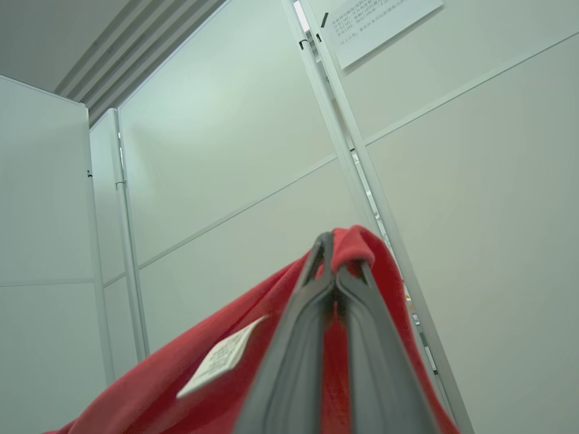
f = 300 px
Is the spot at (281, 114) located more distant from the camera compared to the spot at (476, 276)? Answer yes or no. Yes.
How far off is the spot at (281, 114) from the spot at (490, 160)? ~19.8 inches.
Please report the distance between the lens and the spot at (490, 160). ~20.2 inches.
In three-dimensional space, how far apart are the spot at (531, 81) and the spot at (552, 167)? ~6.5 inches.
